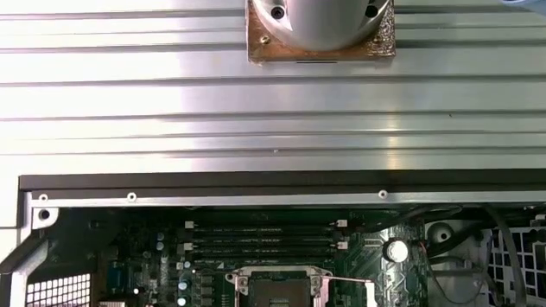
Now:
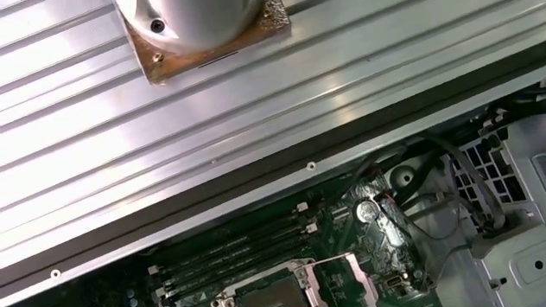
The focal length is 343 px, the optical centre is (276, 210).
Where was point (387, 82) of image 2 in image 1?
[460, 142]
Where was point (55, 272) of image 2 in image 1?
[132, 195]
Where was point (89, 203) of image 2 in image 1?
[153, 143]
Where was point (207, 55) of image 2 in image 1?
[308, 55]
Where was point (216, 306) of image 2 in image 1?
[229, 279]
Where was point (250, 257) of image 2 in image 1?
[277, 248]
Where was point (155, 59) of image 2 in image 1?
[262, 40]
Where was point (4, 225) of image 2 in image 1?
[74, 133]
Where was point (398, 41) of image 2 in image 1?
[486, 110]
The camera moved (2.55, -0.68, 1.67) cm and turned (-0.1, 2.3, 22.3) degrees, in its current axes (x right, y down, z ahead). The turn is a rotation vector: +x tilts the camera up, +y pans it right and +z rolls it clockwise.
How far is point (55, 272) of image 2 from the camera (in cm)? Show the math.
In image 1: (132, 195)
Lens distortion: small
With the camera's turn undone = (132, 195) rotated by (0.1, -2.3, -22.3) degrees = (121, 254)
Parallax in x = 121 − 55 = 66 px
Pixels from centre = 121 − 276 = -155 px
Depth = (focal length × move right − pixels from centre × move ahead) / parallax = (343 × 2.55 − (-155) × 1.67) / 66 = (874.65 − (-258.85)) / 66 = 1133.5 / 66 = 17.2 cm
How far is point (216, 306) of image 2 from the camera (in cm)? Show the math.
In image 1: (229, 279)
Lens distortion: small
With the camera's turn undone = (229, 279) rotated by (0.1, -2.3, -22.3) degrees = (245, 294)
Parallax in x = 245 − 216 = 29 px
Pixels from centre = 245 − 276 = -31 px
Depth = (focal length × move right − pixels from centre × move ahead) / parallax = (343 × 2.55 − (-31) × 1.67) / 29 = (874.65 − (-51.77)) / 29 = 926.42 / 29 = 31.9 cm
